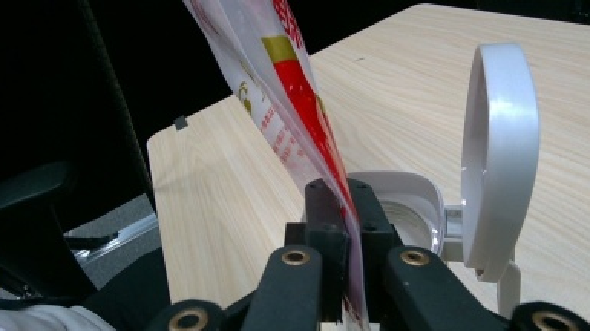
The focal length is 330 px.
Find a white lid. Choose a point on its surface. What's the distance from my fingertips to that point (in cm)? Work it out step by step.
Where the fingertips would meet: pixel (332, 203), depth ≈ 11.2 cm
White lid: pixel (501, 123), depth ≈ 9.2 cm
Ahead = object depth - fingertip depth = 9.2 - 11.2 = -2.0 cm
Right of the fingertips ≈ 4.6 cm
Down from the fingertips ≈ -2.3 cm
Distance = √(ahead² + right² + down²) = √((-2.0)² + 4.6² + (-2.3)²) = 5.5 cm
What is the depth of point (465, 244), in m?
0.140
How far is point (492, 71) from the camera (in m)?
0.103
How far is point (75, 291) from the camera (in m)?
0.490
